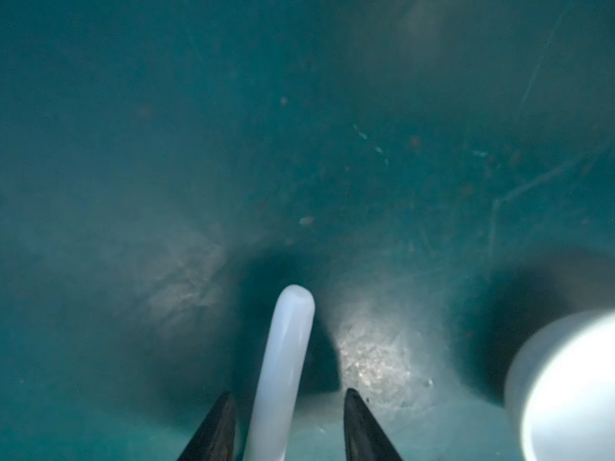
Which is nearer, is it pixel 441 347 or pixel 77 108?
pixel 77 108

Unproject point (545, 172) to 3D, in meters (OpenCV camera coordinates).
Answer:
(0.079, -0.018, 0.096)

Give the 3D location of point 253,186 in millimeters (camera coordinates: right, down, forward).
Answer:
(-18, -13, 85)

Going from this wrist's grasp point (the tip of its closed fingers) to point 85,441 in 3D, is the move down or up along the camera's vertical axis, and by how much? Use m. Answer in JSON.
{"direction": "down", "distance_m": 0.018}

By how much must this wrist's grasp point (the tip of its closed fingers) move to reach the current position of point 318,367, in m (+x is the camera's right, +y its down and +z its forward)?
(0.013, -0.011, 0.006)

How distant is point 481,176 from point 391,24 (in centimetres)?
5.3

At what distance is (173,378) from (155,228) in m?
0.05

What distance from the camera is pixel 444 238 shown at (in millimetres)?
94

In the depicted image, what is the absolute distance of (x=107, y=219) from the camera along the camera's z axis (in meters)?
0.08

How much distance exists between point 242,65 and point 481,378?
0.13 metres

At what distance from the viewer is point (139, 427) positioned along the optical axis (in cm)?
9.0

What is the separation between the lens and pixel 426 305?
9.6 cm

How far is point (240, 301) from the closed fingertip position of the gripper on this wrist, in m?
0.04

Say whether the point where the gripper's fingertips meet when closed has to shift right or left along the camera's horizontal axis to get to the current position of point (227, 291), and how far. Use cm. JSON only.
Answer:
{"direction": "left", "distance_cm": 2.0}

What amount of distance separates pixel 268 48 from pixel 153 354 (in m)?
0.10

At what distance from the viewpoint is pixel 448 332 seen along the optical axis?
98 mm

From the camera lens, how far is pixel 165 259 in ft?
0.28

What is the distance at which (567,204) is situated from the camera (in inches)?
3.89

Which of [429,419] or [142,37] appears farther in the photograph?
[429,419]

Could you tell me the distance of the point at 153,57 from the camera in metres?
0.08

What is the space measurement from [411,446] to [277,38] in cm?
14.5

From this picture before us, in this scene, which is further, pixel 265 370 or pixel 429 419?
pixel 429 419

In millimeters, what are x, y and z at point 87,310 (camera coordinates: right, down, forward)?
(-78, 27, 83)

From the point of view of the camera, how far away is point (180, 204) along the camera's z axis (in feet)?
0.27
